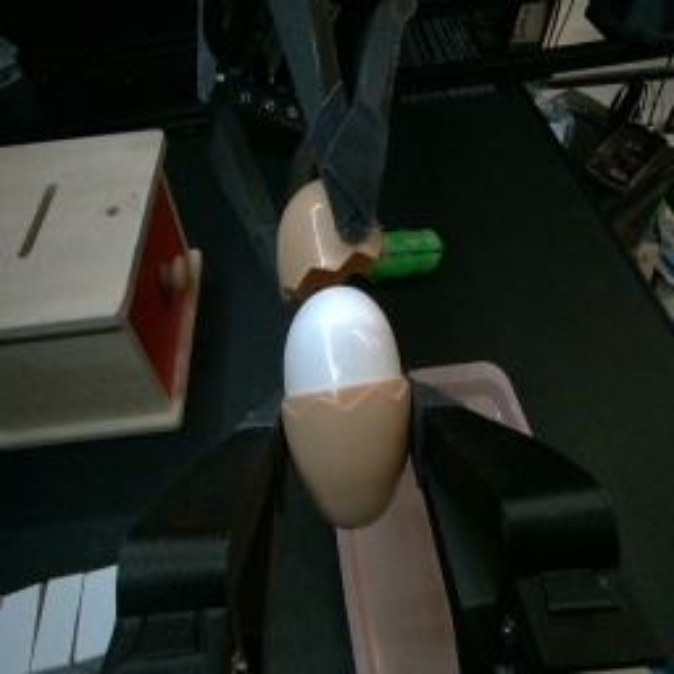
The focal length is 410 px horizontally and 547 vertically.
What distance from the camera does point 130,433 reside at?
1.019 ft

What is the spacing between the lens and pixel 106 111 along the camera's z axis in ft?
1.682

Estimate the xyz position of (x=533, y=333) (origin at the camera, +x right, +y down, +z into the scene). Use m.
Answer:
(0.163, -0.004, 0.344)

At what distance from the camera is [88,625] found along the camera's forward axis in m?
0.224

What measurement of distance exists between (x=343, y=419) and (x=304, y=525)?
0.612 ft

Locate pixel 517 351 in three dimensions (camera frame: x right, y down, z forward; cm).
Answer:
(14.6, 0.7, 33.6)

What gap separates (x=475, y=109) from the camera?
1.618 ft

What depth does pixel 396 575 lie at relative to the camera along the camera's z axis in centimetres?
26.1

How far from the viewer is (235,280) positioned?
0.384 m

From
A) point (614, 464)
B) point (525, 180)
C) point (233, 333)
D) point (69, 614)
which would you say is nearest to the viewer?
point (69, 614)

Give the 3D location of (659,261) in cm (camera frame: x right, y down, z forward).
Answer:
(92.0, -16.8, 117.0)

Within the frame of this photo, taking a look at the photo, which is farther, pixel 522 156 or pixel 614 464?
pixel 522 156

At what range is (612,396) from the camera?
31.3 cm

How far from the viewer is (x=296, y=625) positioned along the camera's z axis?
25.2 cm

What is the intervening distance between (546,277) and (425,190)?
0.136 metres

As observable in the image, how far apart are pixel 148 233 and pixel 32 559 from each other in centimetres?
18.4

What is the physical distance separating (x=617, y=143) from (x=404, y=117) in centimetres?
43.7

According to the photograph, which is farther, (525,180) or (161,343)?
(525,180)

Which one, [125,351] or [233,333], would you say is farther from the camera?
[233,333]

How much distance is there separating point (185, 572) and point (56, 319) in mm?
216

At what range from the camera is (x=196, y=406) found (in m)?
0.325

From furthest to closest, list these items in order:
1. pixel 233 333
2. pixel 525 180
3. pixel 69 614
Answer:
pixel 525 180 → pixel 233 333 → pixel 69 614

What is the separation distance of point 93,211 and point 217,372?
124 mm
